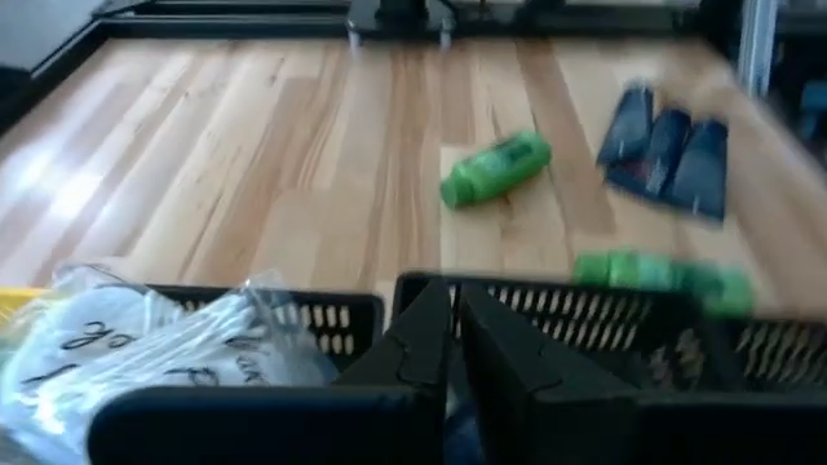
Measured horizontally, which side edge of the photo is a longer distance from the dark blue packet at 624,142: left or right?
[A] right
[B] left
[B]
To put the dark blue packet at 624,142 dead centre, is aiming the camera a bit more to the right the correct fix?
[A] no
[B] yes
[B]
